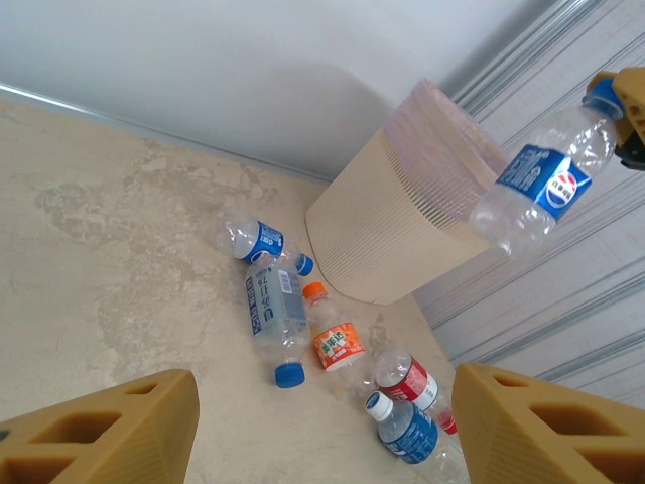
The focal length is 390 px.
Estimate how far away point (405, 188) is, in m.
0.540
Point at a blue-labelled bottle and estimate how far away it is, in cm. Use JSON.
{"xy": [567, 151], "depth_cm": 31.3}
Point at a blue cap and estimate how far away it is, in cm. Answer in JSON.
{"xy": [289, 373], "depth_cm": 42.7}
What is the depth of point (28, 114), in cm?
44.8
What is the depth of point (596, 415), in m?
0.067
